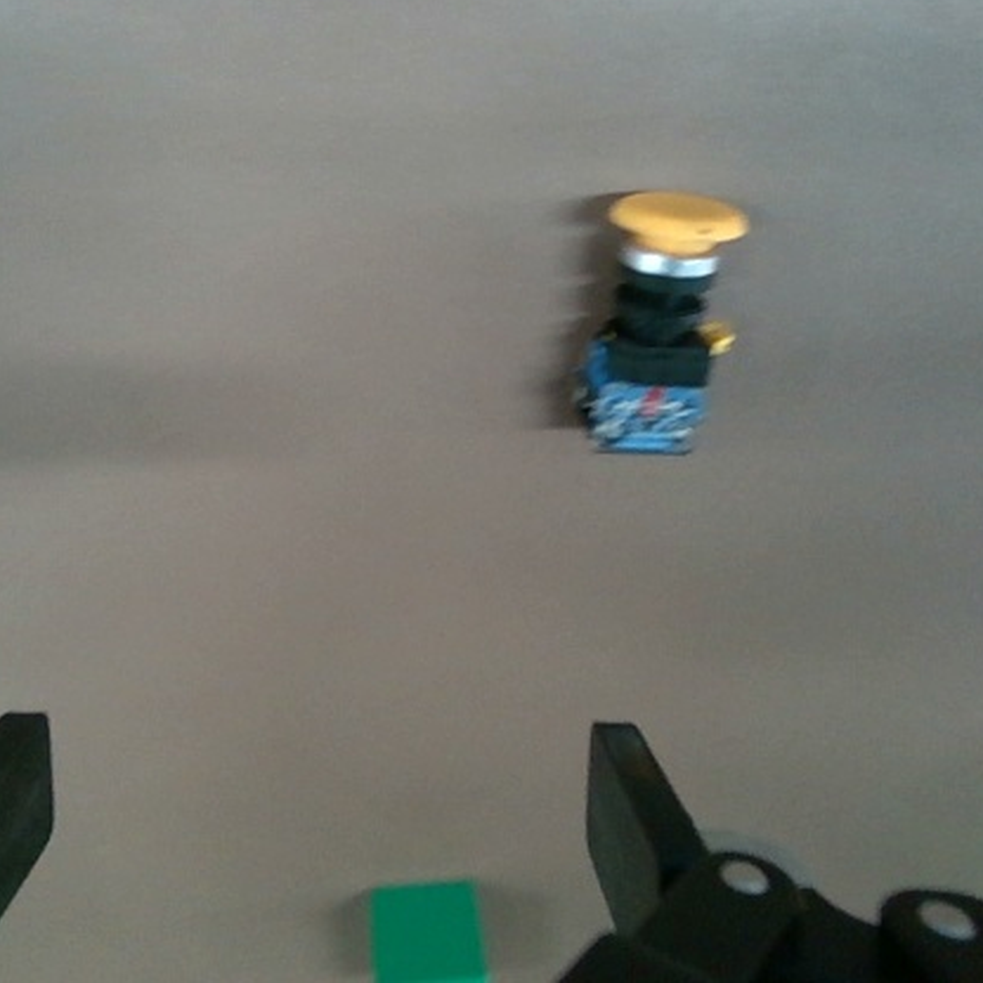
the green cube lateral side vs the fingertips	right
the green cube forward offset from fingertips along the approach axis	23 centimetres
the green cube above/below tool axis (wrist cam)	down: 18 centimetres
